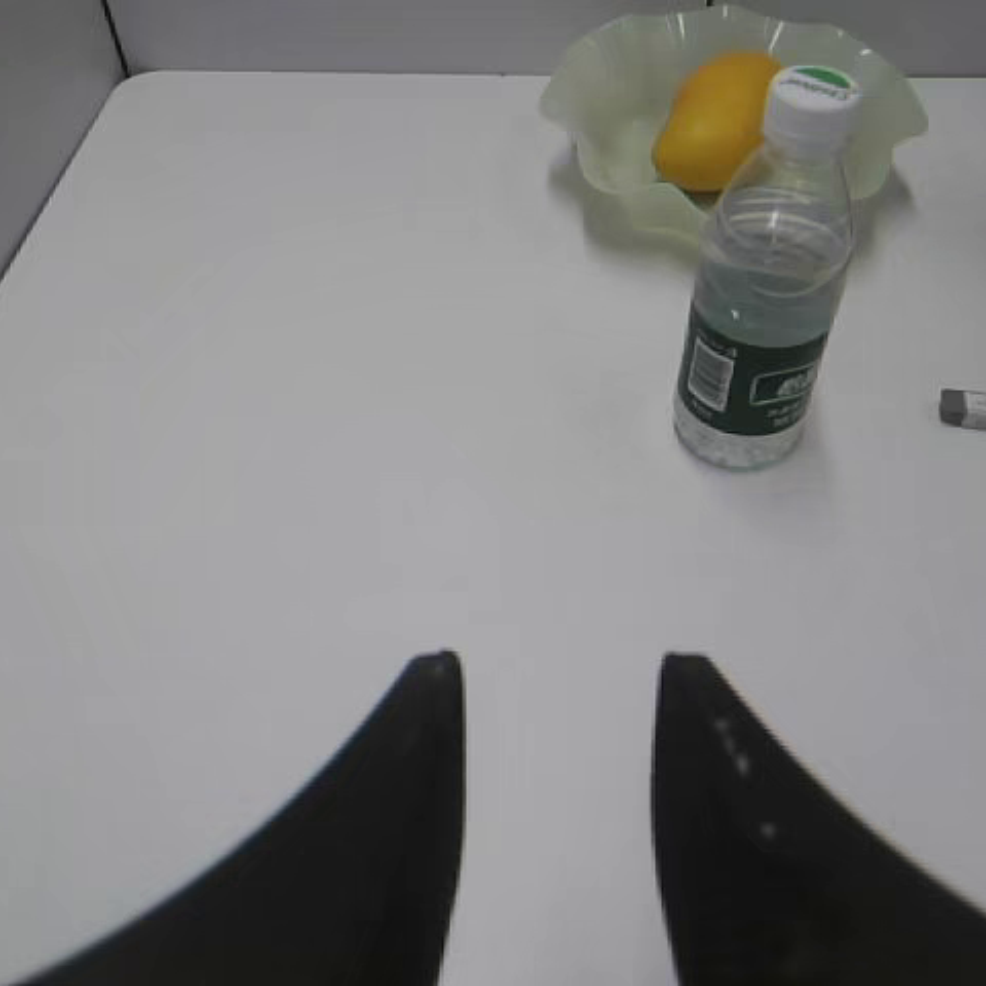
What left-right and up-down translation of the end effector aligns it with the bottle at pixel <777, 241>, leaving depth alone? Give it in centimeters. A rough figure will do. Don't use digits. -> right by nine centimetres, up by two centimetres
Work out how far the bottle at pixel <777, 241> is from the camera's viewpoint. Give it in centimeters. A rough figure will do. Don't use digits. -> thirty-seven centimetres
